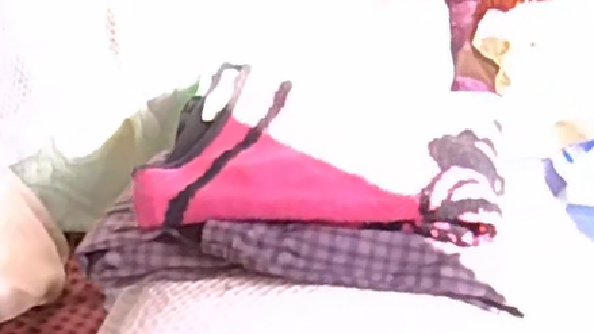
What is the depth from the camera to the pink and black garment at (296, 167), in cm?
65.6
